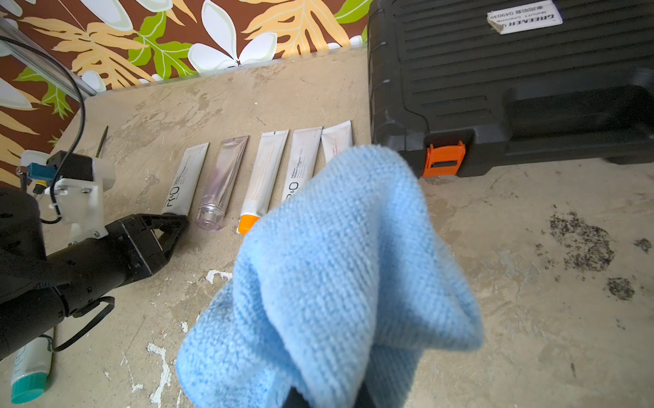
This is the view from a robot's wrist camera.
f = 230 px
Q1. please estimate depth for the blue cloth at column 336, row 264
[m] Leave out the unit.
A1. 0.064

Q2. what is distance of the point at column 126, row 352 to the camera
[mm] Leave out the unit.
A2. 299

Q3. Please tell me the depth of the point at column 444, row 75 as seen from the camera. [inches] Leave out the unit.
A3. 9.9

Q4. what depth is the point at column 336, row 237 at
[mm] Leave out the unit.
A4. 67

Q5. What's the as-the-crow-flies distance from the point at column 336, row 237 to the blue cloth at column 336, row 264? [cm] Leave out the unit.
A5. 0.7

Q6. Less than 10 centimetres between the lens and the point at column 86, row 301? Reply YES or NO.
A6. NO

